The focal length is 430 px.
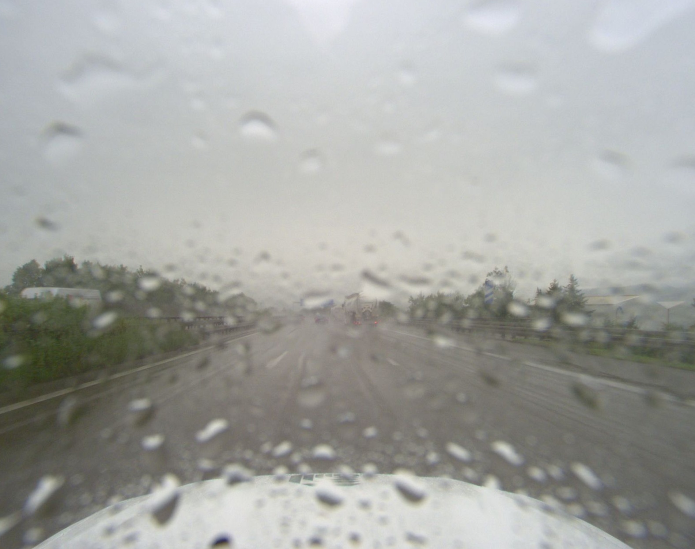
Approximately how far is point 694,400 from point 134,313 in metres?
19.1

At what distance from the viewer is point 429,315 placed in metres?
60.2

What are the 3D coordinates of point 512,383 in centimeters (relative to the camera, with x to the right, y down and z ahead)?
(1074, 713, 2822)

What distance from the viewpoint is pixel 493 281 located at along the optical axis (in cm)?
2798

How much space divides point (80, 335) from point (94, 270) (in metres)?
54.5

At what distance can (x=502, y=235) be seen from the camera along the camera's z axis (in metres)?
28.0

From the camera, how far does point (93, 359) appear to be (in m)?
11.0

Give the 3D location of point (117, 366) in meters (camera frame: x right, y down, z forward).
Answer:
(-6.50, 2.59, 11.49)

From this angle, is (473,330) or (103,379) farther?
(473,330)

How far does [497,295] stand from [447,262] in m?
3.91

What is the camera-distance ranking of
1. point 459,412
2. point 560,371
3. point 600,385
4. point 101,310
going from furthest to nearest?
1. point 101,310
2. point 560,371
3. point 600,385
4. point 459,412

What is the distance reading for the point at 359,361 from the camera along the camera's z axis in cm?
4102

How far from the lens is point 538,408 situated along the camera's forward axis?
664cm

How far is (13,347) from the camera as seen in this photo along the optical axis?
8.92 metres

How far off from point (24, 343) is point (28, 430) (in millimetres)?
1971

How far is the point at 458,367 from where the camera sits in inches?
1153

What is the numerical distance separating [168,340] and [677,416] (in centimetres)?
1639

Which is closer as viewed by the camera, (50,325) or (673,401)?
(673,401)

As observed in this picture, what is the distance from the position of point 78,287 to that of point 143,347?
42.2 metres

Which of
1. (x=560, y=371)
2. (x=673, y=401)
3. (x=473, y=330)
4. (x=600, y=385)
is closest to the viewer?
(x=673, y=401)

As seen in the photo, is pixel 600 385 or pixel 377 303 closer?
pixel 600 385

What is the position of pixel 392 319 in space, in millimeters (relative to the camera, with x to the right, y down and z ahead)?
(4217, 4444, 41330)

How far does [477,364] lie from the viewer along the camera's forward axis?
95.2ft
